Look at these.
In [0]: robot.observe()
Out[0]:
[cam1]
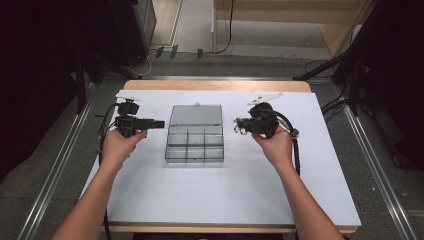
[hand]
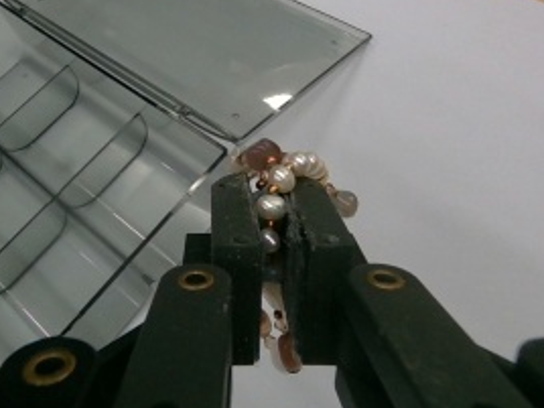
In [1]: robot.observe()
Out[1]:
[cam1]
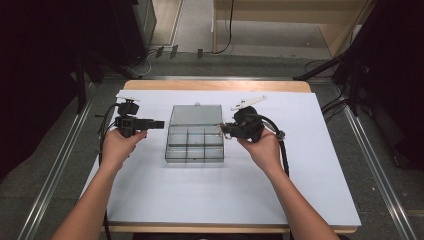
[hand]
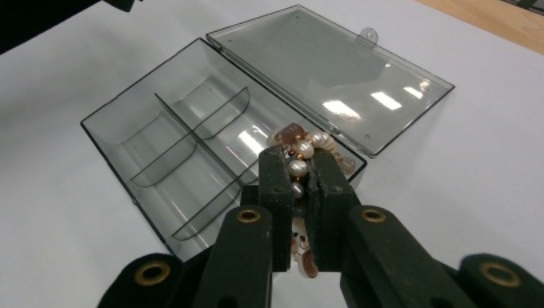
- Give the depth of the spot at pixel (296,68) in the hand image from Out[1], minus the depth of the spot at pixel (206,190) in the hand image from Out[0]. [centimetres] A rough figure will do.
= 6
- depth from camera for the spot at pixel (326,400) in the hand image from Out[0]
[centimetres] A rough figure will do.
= 18
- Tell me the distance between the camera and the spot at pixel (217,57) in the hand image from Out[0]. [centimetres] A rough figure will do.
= 26
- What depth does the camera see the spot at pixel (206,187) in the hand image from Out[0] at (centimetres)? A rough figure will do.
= 22
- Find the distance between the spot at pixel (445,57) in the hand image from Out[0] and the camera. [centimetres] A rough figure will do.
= 25
